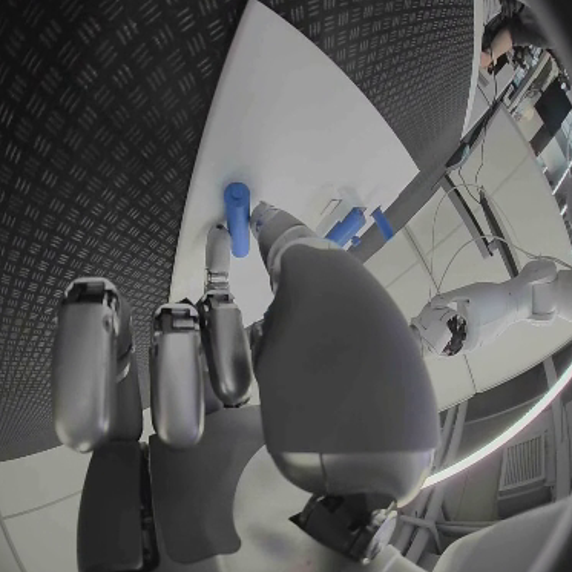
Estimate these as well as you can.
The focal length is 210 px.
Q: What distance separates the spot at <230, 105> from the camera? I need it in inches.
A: 2.7 inches
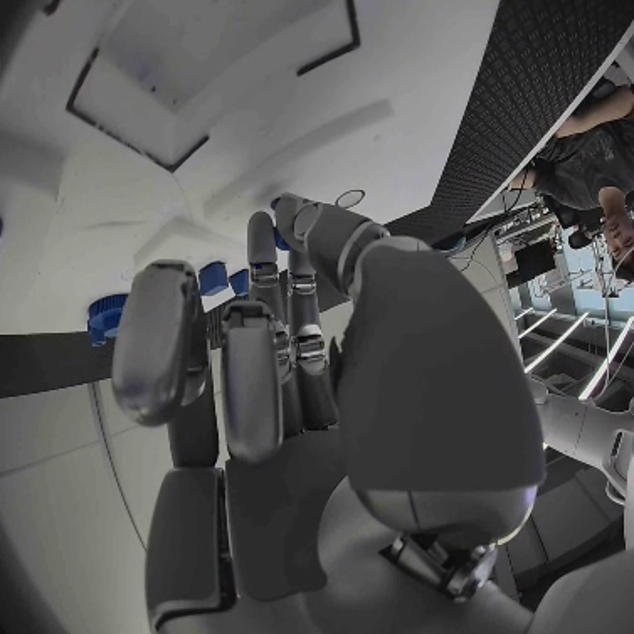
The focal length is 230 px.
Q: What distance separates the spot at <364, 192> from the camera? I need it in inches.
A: 6.0 inches
